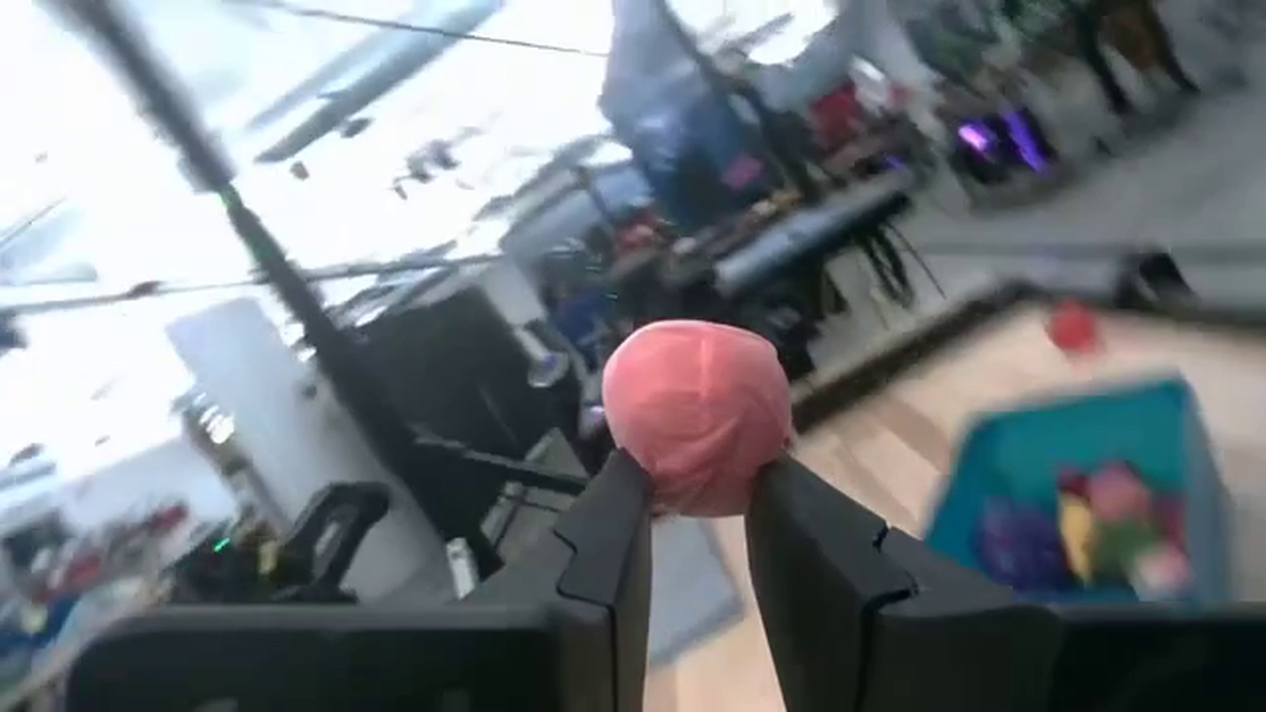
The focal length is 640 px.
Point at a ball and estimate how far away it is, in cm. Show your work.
Pixel: (697, 418)
Endpoints: (687, 322), (710, 516)
Size in the image = √((710 - 687)² + (516 - 322)²) = 195 px
Physical size ≈ 3.2 cm
Depth = focal length · physical size / size in the image = 640 · 3.2 / 195 = 10.5 cm
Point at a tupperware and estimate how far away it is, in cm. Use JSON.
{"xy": [1079, 485], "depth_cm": 38.9}
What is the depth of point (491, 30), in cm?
402.0
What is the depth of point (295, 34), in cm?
379.5
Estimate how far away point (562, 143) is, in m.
4.200
